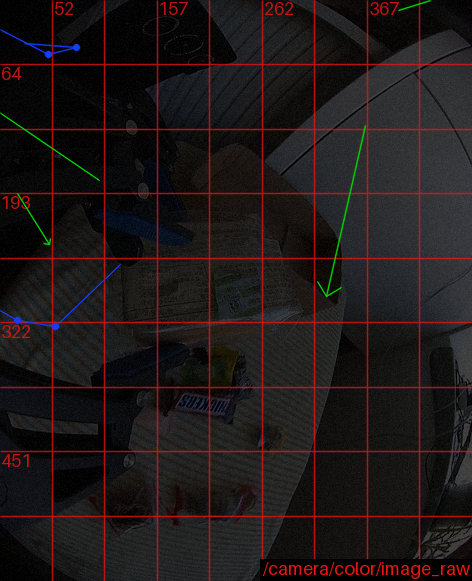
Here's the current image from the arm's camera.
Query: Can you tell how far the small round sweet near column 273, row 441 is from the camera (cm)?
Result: 21.2
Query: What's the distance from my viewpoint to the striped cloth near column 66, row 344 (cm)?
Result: 14.5
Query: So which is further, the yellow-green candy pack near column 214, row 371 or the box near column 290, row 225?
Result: box
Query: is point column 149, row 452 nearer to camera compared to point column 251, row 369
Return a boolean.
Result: True
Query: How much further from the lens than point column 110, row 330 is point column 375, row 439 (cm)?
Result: 24.1
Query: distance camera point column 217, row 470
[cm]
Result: 18.0
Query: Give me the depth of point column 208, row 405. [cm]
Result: 18.6
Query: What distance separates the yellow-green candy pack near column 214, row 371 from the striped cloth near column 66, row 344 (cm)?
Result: 14.6
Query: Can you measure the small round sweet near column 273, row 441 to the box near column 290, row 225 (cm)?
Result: 34.6
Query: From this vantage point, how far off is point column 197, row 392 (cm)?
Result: 18.7
